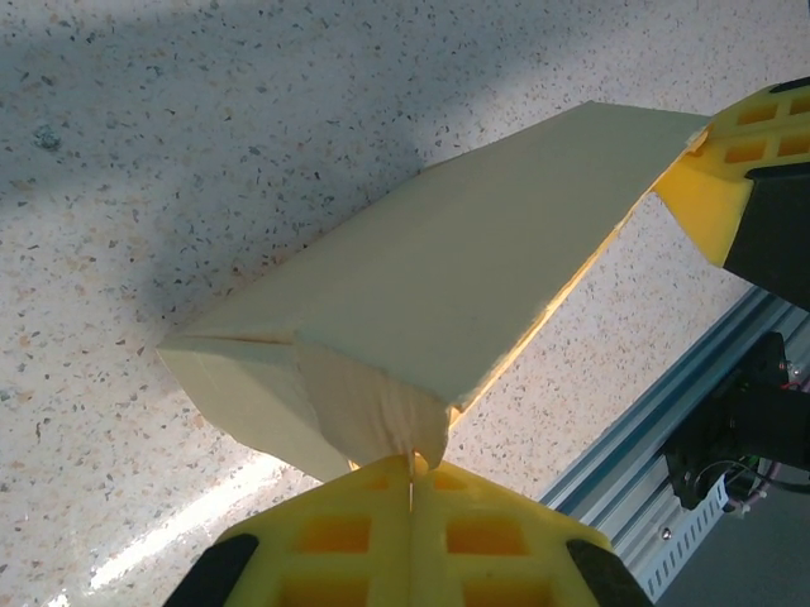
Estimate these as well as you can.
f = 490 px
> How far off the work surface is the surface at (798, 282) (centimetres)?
Around 15.3 cm
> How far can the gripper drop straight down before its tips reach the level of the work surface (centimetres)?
Around 13.9 cm
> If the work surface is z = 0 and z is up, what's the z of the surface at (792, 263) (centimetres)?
Around 15.3 cm
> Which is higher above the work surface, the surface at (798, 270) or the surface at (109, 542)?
The surface at (798, 270)
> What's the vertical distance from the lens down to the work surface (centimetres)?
Around 21.5 cm
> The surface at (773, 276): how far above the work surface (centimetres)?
Around 14.7 cm
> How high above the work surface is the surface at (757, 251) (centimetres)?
Around 14.6 cm
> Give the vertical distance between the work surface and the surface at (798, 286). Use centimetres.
Around 15.2 cm
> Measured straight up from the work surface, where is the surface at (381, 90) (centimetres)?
Around 0.0 cm
